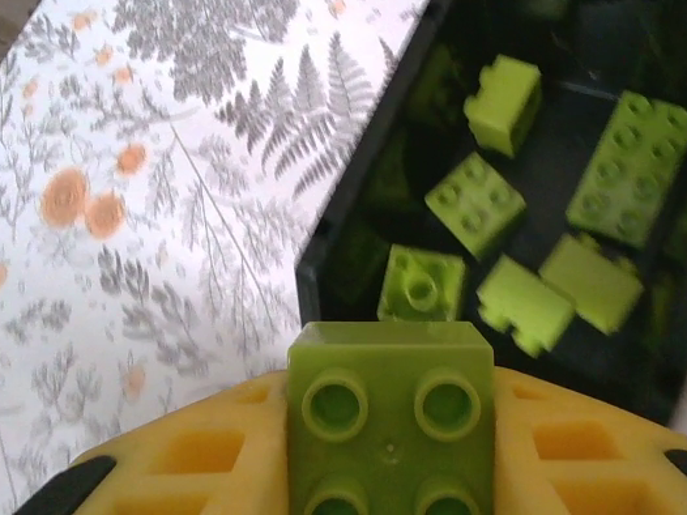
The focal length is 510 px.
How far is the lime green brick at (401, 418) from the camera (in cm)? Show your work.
Real span ≈ 3.0 cm
Opposite edges: (287, 418), (494, 418)
Span in pixels = 494 - 287 = 207 px
Depth = focal length · real span / span in pixels = 510 · 3.0 / 207 = 7.4 cm
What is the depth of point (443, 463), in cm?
7.4
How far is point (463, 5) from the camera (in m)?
0.195
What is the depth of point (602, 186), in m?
0.215
